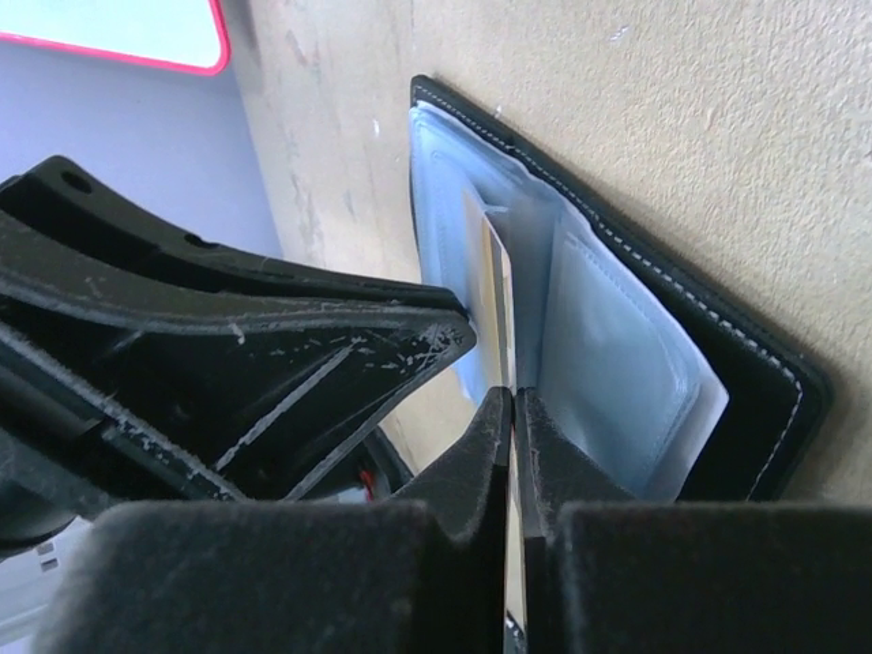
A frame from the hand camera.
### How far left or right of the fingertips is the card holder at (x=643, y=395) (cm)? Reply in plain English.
About 2.8 centimetres to the right.

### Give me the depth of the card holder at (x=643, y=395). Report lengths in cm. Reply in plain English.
Maybe 12.6 centimetres.

